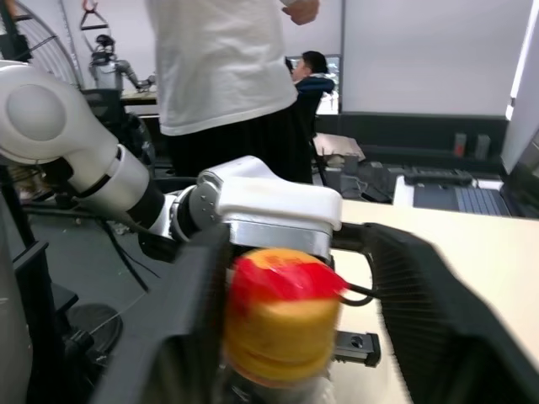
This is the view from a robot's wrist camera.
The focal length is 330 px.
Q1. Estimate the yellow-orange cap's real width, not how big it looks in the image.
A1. 2.8 cm

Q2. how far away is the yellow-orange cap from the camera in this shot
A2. 7.3 cm

